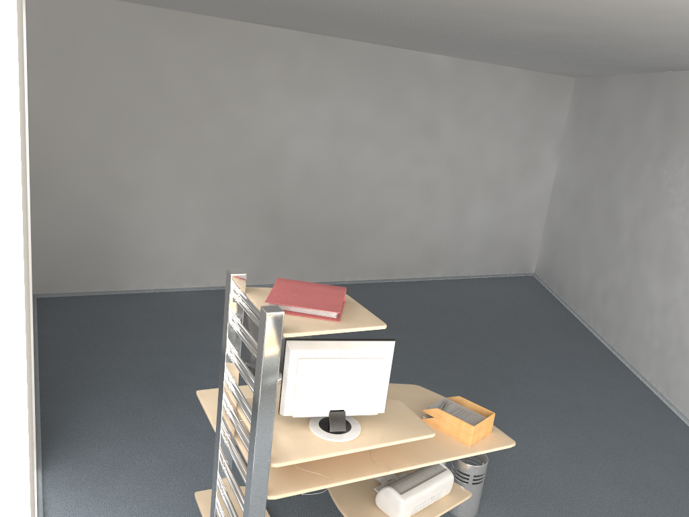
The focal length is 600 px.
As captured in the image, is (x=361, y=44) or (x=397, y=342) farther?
(x=361, y=44)

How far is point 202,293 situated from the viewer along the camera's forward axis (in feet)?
22.5

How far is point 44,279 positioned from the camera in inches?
243

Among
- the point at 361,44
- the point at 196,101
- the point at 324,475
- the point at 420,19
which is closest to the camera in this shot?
the point at 324,475

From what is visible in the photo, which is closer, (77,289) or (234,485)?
(234,485)

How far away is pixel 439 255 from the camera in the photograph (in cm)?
843

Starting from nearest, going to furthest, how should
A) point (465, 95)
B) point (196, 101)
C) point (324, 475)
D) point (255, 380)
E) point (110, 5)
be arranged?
point (255, 380), point (324, 475), point (110, 5), point (196, 101), point (465, 95)

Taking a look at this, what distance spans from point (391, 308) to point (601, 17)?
4.25m

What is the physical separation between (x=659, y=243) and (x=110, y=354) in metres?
5.31

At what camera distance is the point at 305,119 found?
6945mm

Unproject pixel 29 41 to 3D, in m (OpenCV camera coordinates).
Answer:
(-2.91, -2.00, 5.51)

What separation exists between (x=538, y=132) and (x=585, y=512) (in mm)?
6018

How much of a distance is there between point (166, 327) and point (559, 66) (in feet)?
17.5

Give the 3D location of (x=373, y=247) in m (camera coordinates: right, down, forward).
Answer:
(0.39, -0.15, 7.89)

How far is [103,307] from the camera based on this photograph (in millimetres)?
6127

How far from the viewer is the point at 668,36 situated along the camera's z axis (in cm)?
387

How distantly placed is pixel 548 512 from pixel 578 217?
503cm

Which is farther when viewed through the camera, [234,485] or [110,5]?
[110,5]

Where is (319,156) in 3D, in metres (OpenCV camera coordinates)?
(-0.29, -1.22, 7.16)

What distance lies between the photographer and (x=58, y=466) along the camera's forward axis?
365cm

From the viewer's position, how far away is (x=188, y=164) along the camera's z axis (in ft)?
21.3

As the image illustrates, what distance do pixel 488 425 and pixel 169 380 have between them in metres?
2.74

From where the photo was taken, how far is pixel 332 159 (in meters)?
7.25
